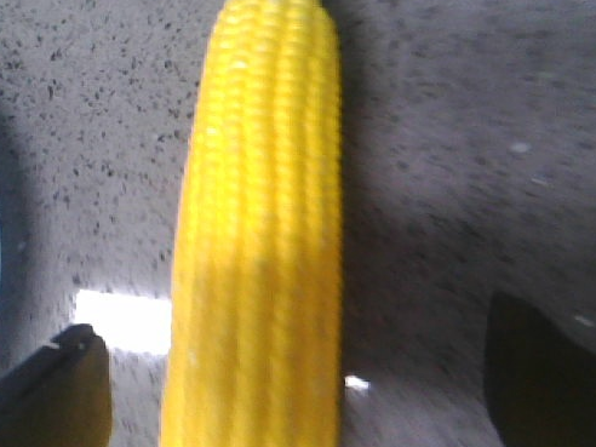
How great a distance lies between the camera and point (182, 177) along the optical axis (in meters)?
0.204

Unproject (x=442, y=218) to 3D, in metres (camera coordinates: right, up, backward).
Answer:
(0.046, 0.002, -0.192)

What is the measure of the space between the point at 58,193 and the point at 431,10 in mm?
142

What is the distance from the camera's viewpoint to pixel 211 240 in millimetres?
157

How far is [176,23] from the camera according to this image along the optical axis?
20.6cm

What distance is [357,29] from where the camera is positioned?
0.197m

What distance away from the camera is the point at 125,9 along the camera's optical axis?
0.685 ft

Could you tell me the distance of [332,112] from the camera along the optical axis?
16.9 cm

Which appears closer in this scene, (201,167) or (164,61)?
(201,167)

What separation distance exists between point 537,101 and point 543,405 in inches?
4.66

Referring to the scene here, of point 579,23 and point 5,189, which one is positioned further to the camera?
point 5,189

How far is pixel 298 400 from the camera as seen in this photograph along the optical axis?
0.156 meters

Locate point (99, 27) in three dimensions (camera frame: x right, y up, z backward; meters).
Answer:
(-0.071, 0.070, -0.210)

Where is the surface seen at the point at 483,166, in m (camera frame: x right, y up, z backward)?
(0.059, 0.018, -0.190)

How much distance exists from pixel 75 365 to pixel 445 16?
15.5cm

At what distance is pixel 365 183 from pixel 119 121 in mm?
89

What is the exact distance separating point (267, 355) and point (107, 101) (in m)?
0.112

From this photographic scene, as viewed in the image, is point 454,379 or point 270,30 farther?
point 454,379

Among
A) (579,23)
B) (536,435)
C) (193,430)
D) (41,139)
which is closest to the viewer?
(536,435)

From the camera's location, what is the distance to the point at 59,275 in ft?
0.691

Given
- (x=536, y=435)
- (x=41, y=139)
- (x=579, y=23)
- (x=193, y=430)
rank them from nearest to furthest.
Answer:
1. (x=536, y=435)
2. (x=193, y=430)
3. (x=579, y=23)
4. (x=41, y=139)

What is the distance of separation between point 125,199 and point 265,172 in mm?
73

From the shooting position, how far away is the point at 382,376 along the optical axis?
19.4 centimetres
